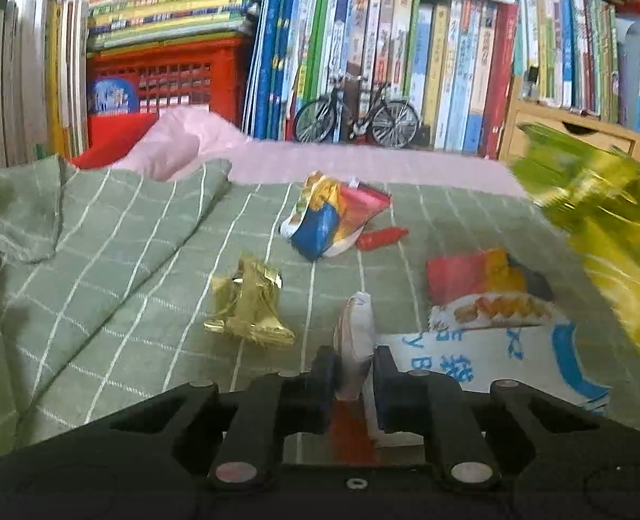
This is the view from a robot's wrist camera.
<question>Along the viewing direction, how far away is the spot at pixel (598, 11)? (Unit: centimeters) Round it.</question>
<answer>43</answer>
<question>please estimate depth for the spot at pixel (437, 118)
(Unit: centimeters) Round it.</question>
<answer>53</answer>
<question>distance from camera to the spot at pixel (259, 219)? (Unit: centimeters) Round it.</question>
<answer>30</answer>
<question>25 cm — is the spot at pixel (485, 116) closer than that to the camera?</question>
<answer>no</answer>
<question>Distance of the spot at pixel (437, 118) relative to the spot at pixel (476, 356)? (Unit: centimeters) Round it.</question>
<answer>44</answer>
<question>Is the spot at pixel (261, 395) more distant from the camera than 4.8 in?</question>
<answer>no</answer>
